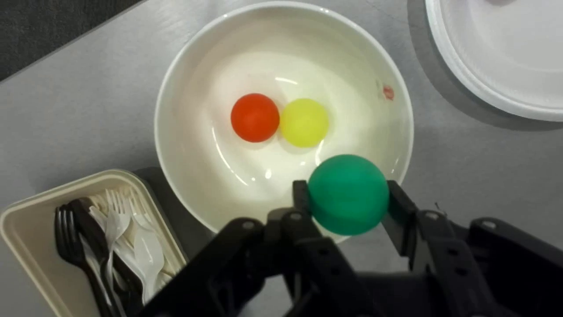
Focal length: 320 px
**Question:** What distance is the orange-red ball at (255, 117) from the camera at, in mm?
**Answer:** 252 millimeters

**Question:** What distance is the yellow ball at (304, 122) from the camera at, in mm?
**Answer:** 252 millimeters

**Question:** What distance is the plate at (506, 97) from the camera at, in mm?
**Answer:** 255 millimeters

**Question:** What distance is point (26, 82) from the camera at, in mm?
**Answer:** 304 millimeters

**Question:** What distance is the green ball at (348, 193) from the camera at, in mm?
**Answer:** 151 millimeters

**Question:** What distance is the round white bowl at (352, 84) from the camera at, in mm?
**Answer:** 255 millimeters

